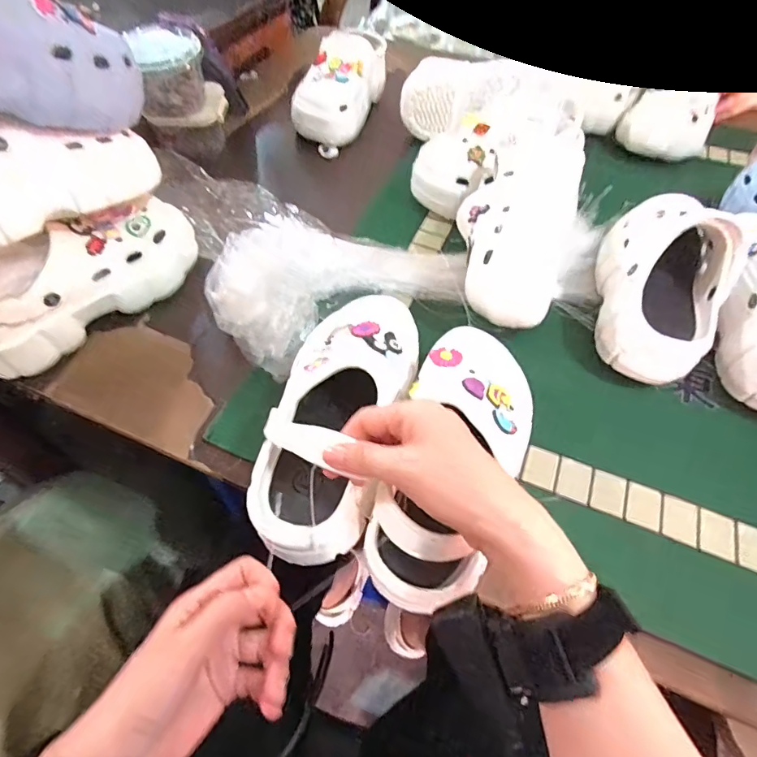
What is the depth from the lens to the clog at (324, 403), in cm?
38.8
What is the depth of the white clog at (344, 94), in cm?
75.7
